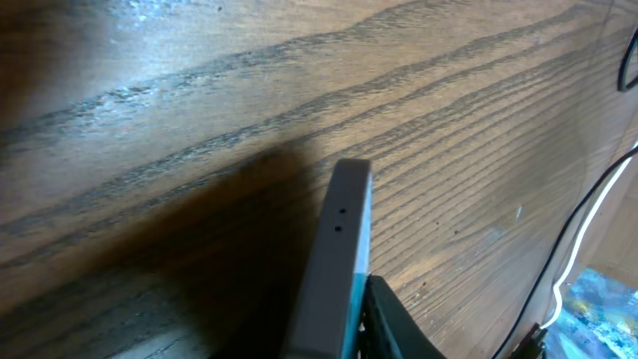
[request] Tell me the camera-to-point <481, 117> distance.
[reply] 148 mm
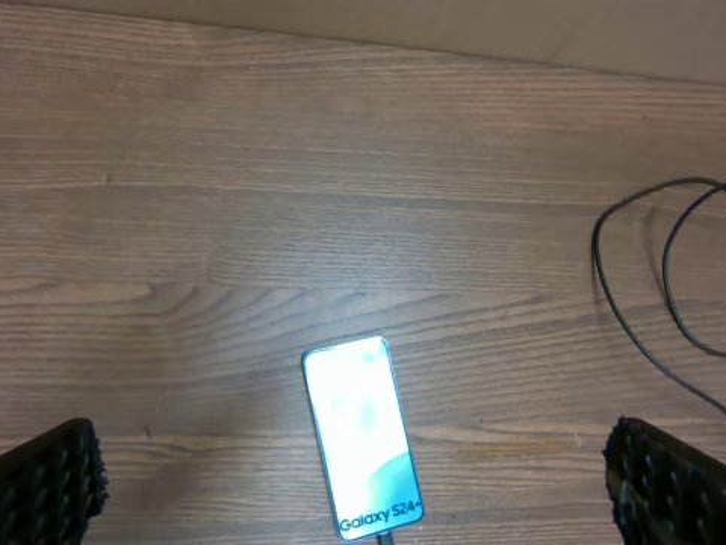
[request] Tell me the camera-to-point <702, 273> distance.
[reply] 543 mm
